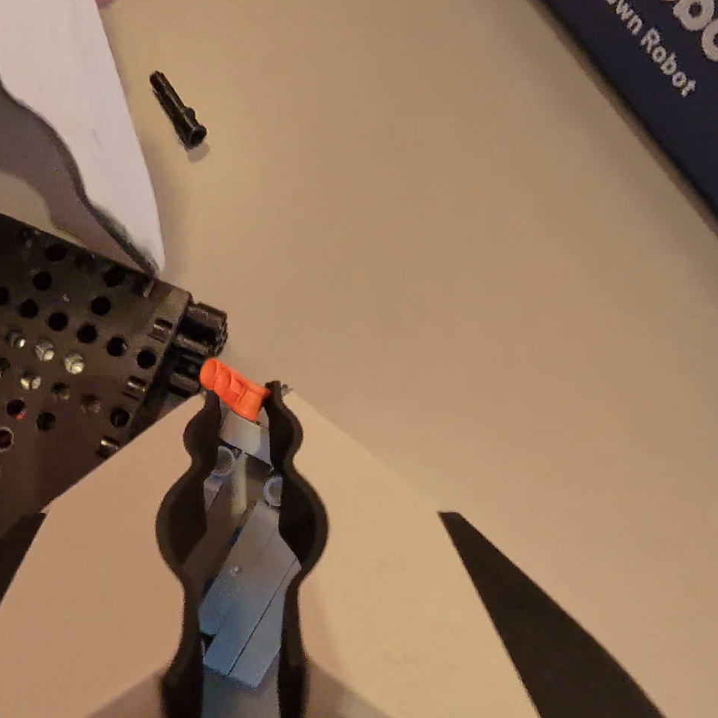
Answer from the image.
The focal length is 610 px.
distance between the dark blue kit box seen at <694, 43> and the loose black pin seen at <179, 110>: 136 mm
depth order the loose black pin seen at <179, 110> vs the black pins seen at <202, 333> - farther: the loose black pin
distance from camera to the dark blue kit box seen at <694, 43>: 190 mm
